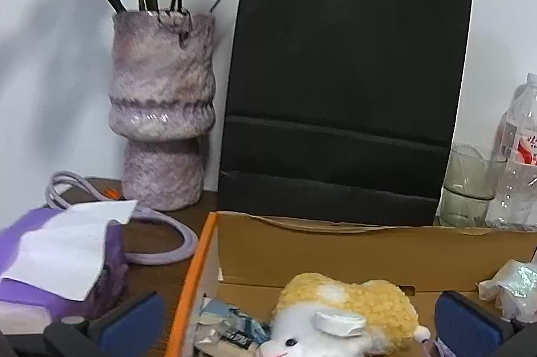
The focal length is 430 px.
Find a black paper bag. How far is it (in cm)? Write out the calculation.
Location: (348, 60)
Endpoints: (229, 74), (456, 103)
Apparent size = sqrt((456 - 229)**2 + (103 - 74)**2) = 229 px
Real size ~ 24.7 cm
Distance from the camera = focal length * real size / apparent size = 430 * 24.7 / 229 = 46.4 cm
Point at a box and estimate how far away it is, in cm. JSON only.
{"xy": [247, 258], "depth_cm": 36.8}
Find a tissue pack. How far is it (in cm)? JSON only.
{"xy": [19, 306], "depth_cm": 21.3}
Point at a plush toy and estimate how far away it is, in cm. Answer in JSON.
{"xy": [393, 324], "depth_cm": 28.0}
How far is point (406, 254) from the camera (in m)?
0.378
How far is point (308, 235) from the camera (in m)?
0.365
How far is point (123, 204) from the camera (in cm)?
32.1
